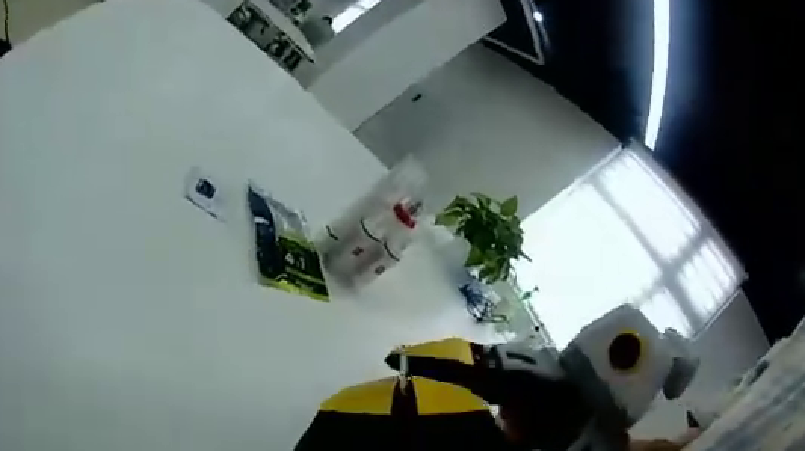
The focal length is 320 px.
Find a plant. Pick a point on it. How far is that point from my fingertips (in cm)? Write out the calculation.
Where the fingertips would meet: pixel (395, 355), depth ≈ 12.4 cm
Plant: pixel (488, 223), depth ≈ 116.9 cm
Ahead = object depth - fingertip depth = 116.9 - 12.4 = 104.5 cm
Right of the fingertips ≈ 32.7 cm
Down from the fingertips ≈ -8.1 cm
Distance = √(ahead² + right² + down²) = √(104.5² + 32.7² + (-8.1)²) = 109.8 cm
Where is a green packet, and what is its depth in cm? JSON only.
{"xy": [287, 257], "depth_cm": 36.7}
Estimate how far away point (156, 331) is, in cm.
16.4
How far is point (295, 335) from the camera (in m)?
0.297
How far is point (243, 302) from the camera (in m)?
0.263
